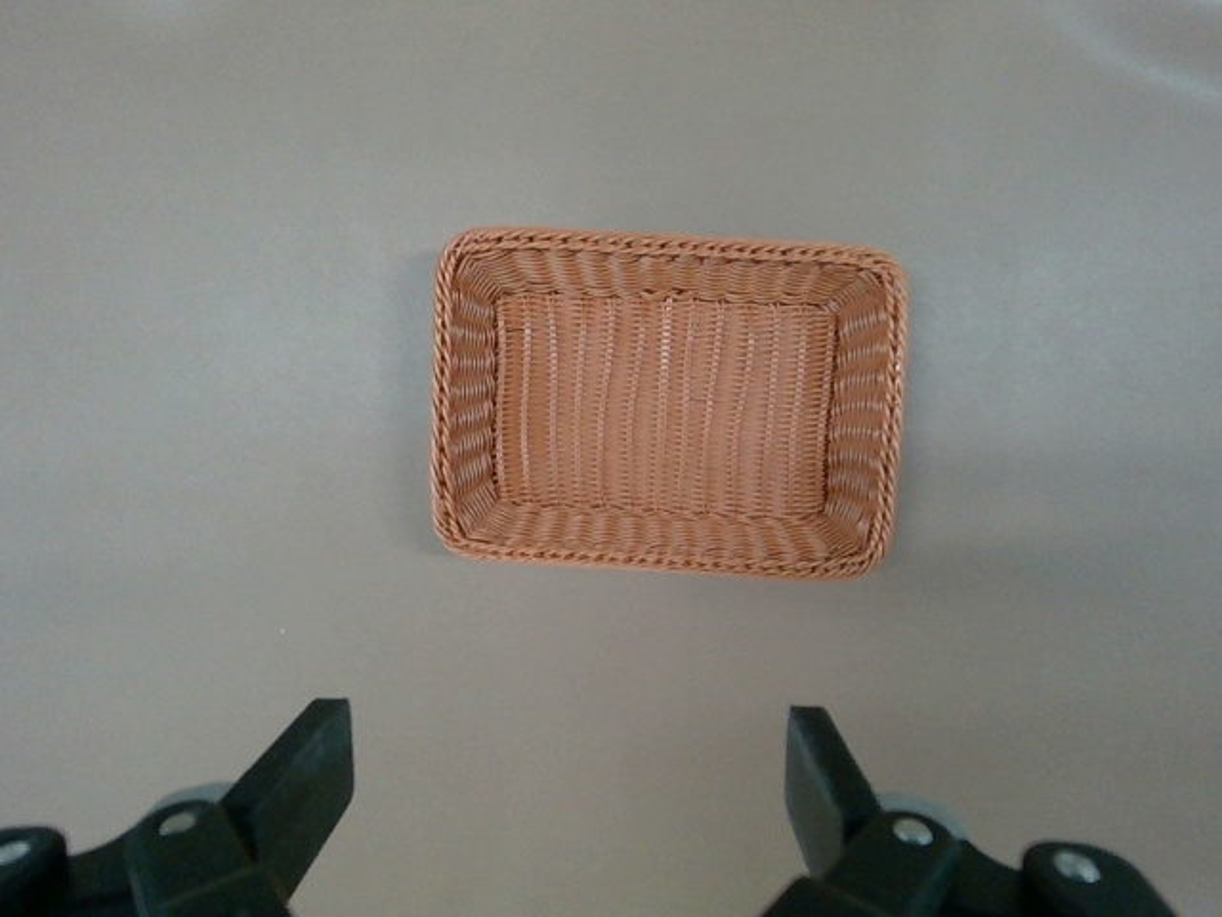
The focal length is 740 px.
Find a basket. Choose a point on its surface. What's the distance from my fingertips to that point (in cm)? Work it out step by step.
Where the fingertips would meet: pixel (570, 746), depth ≈ 16.4 cm
Basket: pixel (676, 402), depth ≈ 59.9 cm
Ahead = object depth − fingertip depth = 59.9 − 16.4 = 43.5 cm
Right of the fingertips ≈ 5.9 cm
Down from the fingertips ≈ -11.4 cm
Total distance = √(ahead² + right² + down²) = √(43.5² + 5.9² + (-11.4)²) = 45.4 cm
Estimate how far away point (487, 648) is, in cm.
62.5
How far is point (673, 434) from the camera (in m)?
0.602
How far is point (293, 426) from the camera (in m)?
0.610
